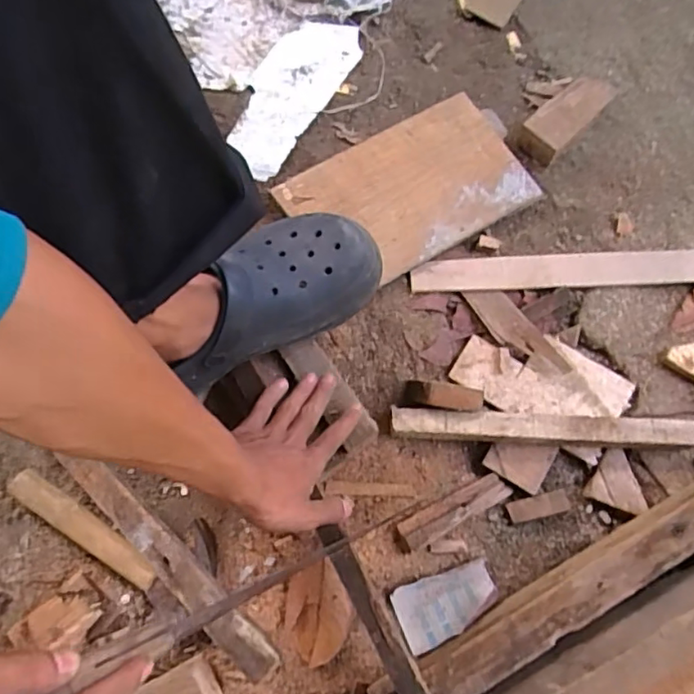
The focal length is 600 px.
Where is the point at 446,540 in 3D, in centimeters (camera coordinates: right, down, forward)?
(9.9, 19.4, 60.0)

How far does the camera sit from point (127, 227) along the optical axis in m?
0.36

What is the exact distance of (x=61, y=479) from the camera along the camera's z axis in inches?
23.86

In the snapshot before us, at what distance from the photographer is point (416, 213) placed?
2.284 ft

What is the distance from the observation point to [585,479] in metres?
0.64

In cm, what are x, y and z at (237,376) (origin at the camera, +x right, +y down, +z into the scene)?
(-10.6, 2.8, 58.5)

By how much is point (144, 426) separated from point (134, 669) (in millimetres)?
133

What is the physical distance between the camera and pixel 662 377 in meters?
0.65

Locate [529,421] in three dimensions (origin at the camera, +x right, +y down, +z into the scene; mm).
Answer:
(185, 76, 606)

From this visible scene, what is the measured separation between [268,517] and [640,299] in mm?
484

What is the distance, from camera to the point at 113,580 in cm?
58.0

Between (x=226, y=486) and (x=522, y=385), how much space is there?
371mm

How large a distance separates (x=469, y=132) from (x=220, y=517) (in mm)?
533

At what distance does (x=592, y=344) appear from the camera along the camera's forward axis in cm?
66.7

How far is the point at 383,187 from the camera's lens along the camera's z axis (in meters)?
0.71

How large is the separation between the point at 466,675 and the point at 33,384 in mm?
435

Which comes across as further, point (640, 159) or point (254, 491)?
point (640, 159)

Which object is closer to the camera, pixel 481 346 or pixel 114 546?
pixel 114 546

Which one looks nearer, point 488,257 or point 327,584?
point 327,584

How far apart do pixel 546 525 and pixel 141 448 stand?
45.5 centimetres

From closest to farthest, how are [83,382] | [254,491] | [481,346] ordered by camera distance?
[83,382], [254,491], [481,346]

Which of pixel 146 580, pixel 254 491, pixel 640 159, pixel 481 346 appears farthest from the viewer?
pixel 640 159

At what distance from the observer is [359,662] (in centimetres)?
56.2
